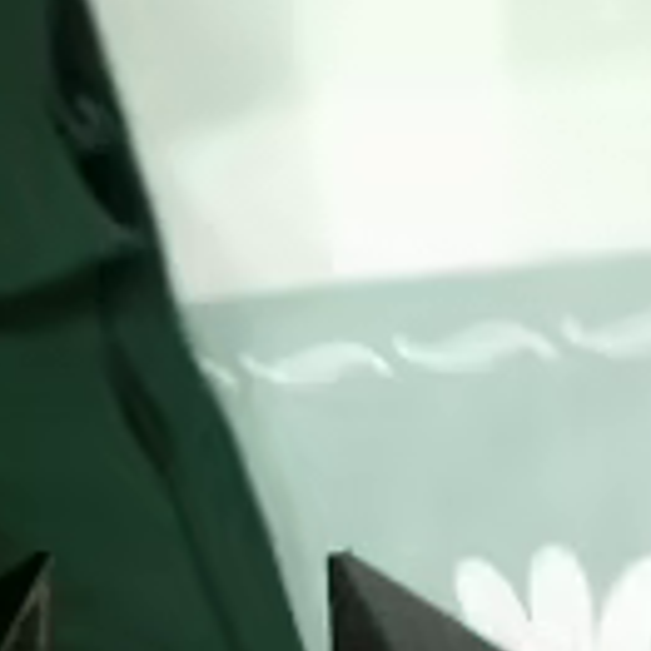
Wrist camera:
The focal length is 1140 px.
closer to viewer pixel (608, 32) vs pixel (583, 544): Pixel (608, 32).
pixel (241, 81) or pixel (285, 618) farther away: Pixel (285, 618).
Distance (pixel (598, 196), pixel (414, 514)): 9 cm.
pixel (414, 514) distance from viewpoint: 29 cm.
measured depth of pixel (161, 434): 29 cm.
